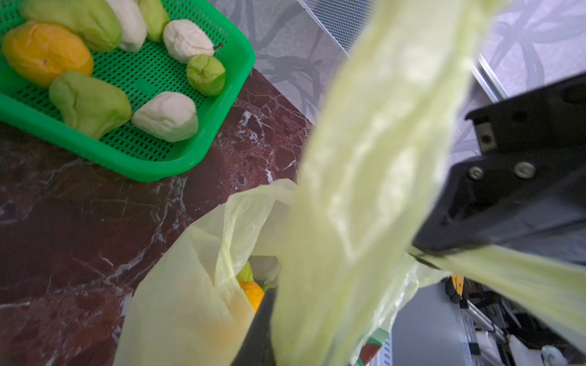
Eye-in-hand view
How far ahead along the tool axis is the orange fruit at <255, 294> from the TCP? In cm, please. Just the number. 5.1
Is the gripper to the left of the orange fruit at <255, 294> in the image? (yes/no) no
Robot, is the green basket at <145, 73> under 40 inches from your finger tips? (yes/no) yes
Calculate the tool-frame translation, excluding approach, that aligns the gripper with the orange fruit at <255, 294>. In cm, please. left 3.0 and down 6.7
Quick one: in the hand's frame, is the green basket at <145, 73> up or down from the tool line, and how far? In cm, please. up 8.5
